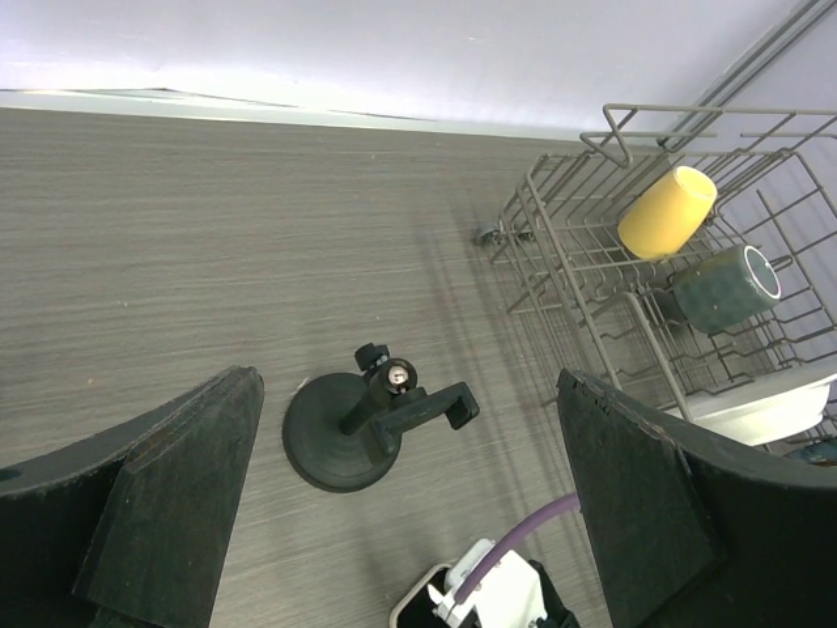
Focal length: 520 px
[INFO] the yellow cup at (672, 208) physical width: 3.0 inches
